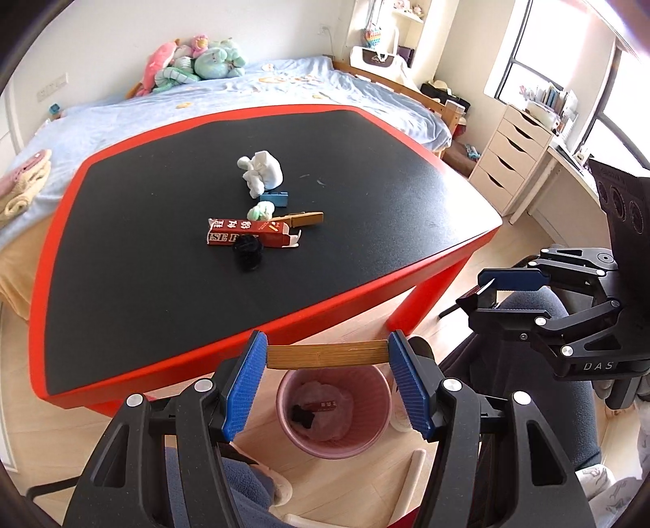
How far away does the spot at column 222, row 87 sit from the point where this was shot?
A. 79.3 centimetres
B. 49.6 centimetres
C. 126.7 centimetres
A
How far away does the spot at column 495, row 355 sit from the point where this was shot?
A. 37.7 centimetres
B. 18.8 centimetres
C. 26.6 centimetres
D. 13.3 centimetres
C
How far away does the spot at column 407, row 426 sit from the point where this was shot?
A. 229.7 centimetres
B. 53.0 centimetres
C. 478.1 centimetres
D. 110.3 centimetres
B
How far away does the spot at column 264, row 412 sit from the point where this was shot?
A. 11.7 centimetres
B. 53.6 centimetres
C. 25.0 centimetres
B
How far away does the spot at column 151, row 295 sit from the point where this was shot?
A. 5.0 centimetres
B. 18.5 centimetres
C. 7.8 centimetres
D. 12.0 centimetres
B
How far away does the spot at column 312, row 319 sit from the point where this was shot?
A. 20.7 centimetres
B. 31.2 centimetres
A
